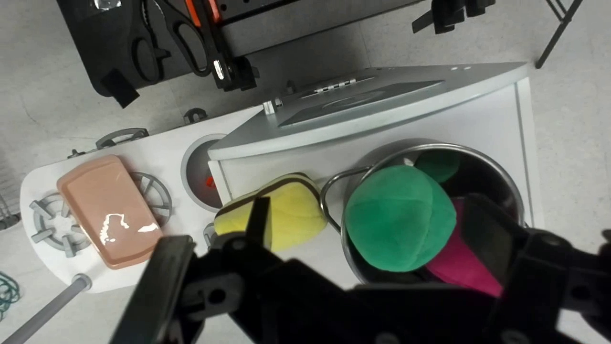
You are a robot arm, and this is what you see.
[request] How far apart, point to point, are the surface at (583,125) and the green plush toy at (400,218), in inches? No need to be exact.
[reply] 43
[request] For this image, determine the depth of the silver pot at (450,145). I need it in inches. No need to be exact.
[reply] 9
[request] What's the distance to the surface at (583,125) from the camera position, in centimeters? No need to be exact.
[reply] 99
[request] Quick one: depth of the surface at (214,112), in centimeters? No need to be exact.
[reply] 109
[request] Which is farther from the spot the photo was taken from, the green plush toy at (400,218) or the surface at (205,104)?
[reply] surface at (205,104)
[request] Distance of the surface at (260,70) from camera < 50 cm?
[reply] No
